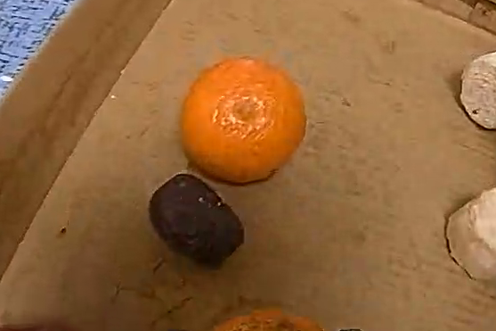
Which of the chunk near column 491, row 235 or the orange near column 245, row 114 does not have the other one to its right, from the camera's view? The chunk
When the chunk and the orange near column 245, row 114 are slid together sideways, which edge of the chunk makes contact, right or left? Left
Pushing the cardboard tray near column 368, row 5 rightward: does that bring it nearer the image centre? No
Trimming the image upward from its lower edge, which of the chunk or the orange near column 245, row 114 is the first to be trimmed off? The chunk
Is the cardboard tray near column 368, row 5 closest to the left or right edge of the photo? Right
